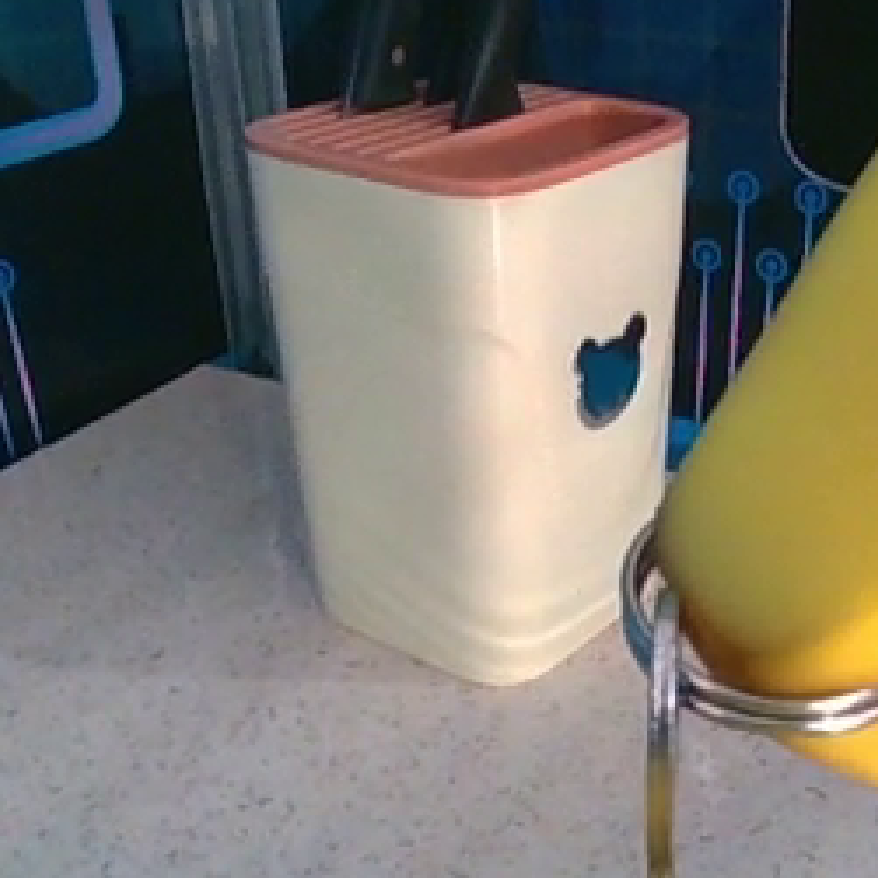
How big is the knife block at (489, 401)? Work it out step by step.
Real span: about 20.7 cm
Opposite edges: (467, 132), (512, 680)
Span in pixels = sqrt((512 - 467)^2 + (680 - 132)^2) = 550 px
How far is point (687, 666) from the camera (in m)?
0.085
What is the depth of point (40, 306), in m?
0.719
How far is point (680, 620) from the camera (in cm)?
8.6
